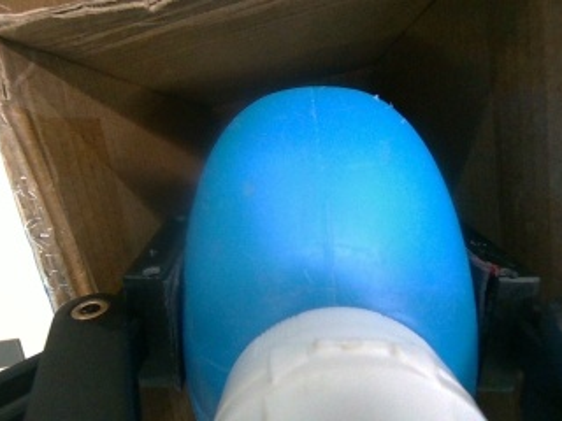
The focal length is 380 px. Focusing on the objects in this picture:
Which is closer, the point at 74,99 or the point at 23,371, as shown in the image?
the point at 23,371

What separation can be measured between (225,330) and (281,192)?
0.092ft

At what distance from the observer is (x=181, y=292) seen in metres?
0.08

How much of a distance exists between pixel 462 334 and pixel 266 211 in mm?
45

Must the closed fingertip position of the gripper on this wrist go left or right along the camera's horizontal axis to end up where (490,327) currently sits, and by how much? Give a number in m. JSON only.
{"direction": "right", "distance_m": 0.034}

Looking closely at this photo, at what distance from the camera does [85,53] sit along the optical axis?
82 millimetres

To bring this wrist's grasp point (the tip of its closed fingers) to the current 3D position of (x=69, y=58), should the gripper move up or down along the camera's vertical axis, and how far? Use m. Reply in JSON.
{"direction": "up", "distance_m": 0.041}

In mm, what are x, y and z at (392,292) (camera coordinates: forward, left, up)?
(69, -20, -15)

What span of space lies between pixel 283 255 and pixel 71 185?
0.164ft

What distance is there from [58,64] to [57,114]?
12 mm

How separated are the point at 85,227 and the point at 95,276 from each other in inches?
0.75

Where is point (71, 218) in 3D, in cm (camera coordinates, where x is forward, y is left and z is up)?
(8.1, 4.5, -0.2)

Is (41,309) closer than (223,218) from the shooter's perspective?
No

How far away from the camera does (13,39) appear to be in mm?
67

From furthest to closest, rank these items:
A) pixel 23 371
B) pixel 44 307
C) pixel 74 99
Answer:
pixel 44 307
pixel 74 99
pixel 23 371

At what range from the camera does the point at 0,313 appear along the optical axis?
0.28 metres

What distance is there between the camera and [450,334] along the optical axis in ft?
0.23

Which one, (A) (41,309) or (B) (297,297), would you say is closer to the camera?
(B) (297,297)

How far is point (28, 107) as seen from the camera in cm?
7.1

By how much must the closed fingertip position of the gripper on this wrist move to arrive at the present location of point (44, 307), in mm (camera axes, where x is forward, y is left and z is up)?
(159, 180, -63)

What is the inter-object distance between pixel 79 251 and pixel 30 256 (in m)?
0.23

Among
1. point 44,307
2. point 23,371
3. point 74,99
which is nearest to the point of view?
point 23,371

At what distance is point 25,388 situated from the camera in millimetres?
65

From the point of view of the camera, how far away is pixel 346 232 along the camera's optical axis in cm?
7.0

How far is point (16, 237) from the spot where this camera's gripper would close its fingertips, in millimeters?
246

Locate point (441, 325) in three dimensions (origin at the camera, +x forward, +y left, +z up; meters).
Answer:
(0.071, -0.030, -0.021)

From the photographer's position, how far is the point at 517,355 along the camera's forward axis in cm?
7.6
